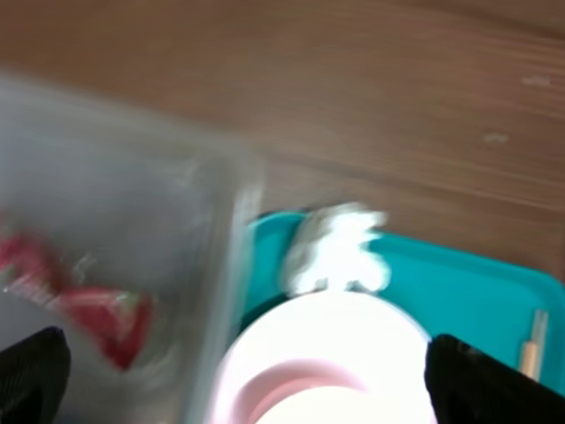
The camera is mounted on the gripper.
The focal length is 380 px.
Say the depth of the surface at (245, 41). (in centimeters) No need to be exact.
30
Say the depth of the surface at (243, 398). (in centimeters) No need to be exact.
28
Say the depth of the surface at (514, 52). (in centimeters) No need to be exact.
35
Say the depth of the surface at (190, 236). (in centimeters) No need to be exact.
28
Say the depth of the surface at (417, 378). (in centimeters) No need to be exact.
31
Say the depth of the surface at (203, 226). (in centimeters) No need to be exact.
29
